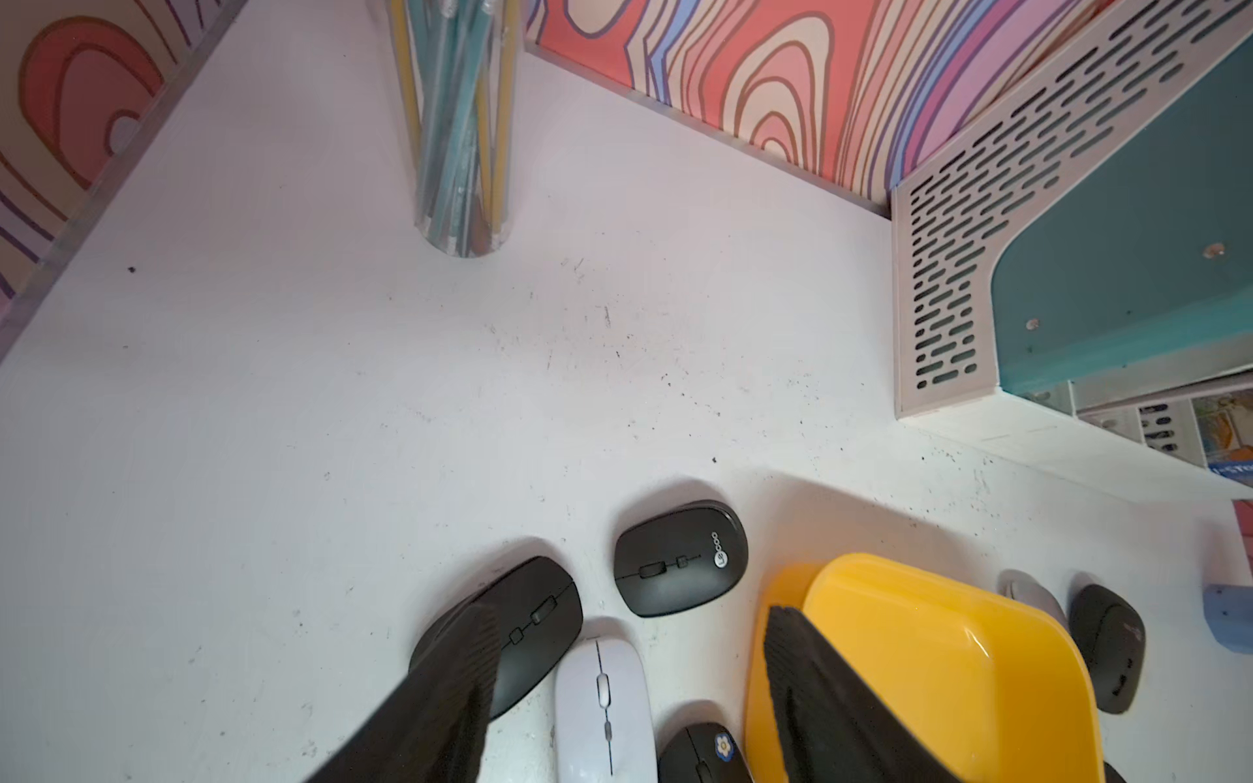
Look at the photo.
Give me the longest visible dimension of the black mouse at column 680, row 558. Report lengths in centimeters. Number only.
=> 9.1
